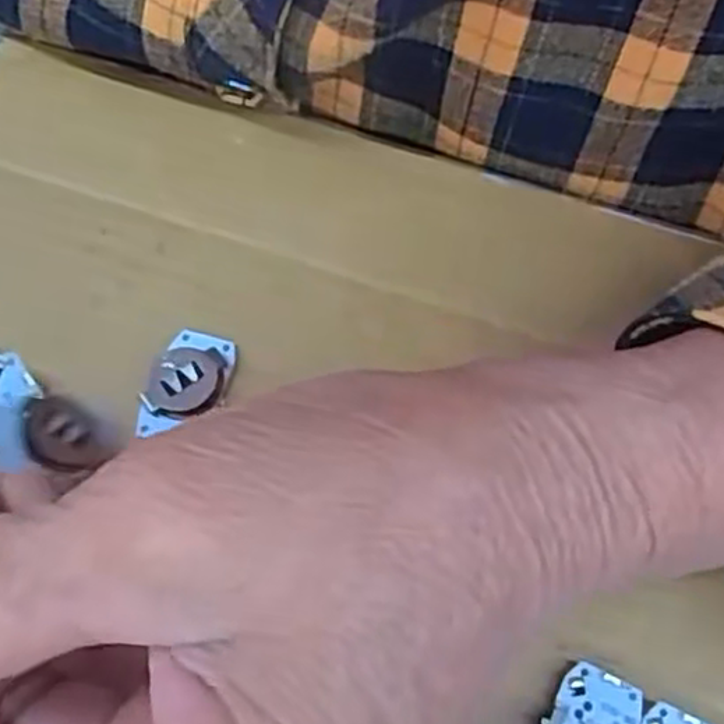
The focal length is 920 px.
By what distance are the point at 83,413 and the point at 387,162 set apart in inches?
4.22

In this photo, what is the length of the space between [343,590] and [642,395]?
0.06 m

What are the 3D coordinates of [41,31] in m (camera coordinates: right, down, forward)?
(-0.089, -0.091, 0.258)

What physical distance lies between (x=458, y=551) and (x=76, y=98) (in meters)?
0.20

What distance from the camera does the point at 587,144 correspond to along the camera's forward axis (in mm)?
239

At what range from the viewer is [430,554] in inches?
4.95

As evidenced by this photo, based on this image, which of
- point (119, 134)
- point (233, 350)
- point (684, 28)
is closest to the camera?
point (684, 28)

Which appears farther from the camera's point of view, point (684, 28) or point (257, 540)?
point (684, 28)

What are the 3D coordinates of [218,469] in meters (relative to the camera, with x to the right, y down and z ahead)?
(-0.019, 0.014, 0.126)

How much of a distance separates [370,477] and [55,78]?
19.8 cm

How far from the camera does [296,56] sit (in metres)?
0.23

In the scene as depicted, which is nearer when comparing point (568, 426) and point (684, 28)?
point (568, 426)

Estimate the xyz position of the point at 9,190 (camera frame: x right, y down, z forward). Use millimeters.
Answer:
(-97, -47, 257)

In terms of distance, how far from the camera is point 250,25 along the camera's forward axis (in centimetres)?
22.4

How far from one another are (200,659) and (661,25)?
0.558ft

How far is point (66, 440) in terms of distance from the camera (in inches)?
8.33

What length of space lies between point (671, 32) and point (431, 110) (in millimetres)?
70

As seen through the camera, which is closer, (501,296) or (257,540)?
(257,540)

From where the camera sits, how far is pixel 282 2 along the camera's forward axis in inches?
8.66

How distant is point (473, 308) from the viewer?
9.37 inches

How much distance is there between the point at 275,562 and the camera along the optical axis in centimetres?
12.2

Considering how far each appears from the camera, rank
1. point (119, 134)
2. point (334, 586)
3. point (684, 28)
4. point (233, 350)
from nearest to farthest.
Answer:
1. point (334, 586)
2. point (684, 28)
3. point (233, 350)
4. point (119, 134)

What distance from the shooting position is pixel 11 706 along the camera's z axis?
0.16 metres
